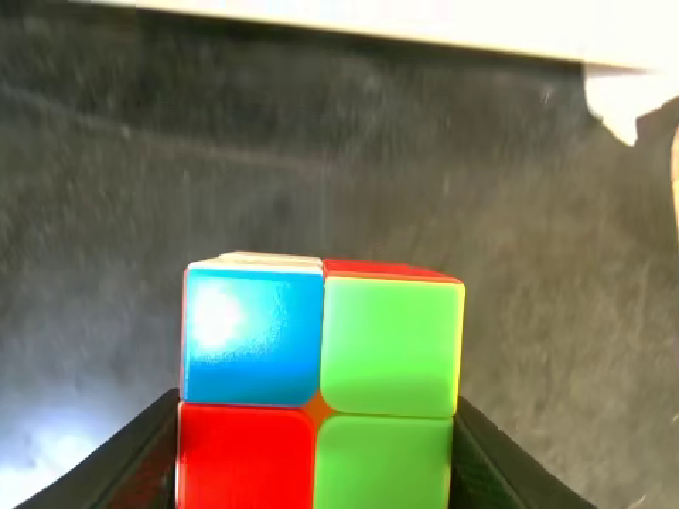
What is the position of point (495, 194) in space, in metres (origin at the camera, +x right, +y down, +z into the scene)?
(0.097, -0.038, 0.296)

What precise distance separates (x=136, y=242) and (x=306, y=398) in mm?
196

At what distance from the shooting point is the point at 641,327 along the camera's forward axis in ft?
1.00

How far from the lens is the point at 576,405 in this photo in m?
0.29

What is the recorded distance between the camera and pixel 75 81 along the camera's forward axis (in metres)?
0.25

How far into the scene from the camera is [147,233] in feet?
0.80

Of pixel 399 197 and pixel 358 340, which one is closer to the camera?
pixel 358 340

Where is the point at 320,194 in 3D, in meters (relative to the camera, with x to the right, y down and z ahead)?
(-0.012, -0.035, 0.270)

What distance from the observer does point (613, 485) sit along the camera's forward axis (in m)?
0.28

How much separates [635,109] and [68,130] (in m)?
0.35

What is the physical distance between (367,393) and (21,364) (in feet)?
0.71

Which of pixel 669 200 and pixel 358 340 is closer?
pixel 358 340

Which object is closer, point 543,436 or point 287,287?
point 287,287

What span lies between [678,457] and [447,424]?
0.30 metres

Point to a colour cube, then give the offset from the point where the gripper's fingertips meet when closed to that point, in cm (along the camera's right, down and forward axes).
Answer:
(317,381), offset (0.1, -1.0, -2.0)

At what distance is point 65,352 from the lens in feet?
0.74

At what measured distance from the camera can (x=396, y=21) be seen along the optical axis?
202 millimetres

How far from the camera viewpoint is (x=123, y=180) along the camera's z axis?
24.6 cm
